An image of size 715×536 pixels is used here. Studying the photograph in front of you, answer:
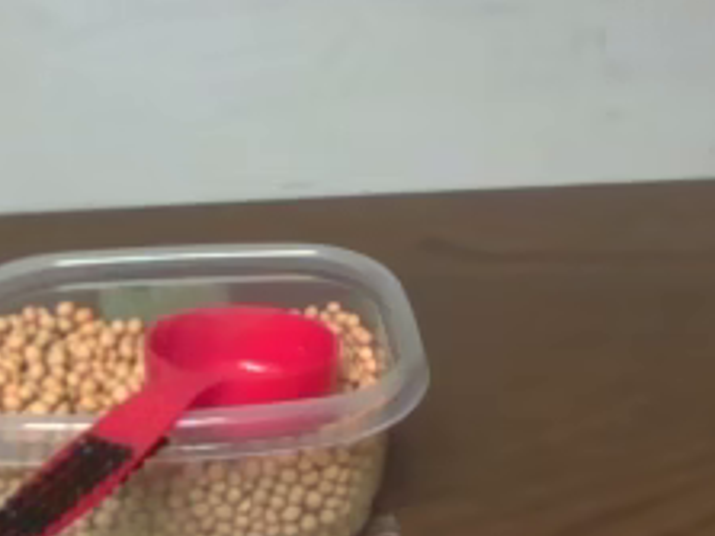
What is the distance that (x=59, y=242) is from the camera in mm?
570

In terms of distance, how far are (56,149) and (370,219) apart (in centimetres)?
17.9

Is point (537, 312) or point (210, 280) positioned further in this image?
point (537, 312)

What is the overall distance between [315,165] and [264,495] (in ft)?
1.086

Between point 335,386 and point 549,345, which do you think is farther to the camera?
point 549,345

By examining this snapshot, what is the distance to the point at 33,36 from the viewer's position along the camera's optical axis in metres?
0.561

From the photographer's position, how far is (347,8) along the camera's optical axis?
58.9cm

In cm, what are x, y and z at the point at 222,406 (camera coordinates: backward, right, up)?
(-32.5, -4.2, -4.3)

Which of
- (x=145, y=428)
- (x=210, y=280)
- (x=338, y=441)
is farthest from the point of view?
(x=210, y=280)

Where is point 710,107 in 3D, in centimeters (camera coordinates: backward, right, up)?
(-66.1, 22.4, 10.1)

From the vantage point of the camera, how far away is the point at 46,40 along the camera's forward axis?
56.3 centimetres

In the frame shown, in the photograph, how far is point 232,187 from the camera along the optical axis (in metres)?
0.620

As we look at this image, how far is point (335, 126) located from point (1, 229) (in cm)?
19.6

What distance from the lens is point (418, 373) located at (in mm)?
327

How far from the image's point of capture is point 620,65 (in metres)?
0.636

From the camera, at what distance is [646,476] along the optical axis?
39.0cm

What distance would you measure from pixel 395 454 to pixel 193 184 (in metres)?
0.268

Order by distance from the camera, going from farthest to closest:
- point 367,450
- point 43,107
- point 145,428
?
point 43,107
point 367,450
point 145,428

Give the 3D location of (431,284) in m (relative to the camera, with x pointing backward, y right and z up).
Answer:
(-0.536, 0.038, -0.009)

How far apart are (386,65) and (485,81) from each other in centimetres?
6.2

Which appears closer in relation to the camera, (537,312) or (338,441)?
(338,441)

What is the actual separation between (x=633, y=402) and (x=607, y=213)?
210mm

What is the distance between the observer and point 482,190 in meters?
0.652
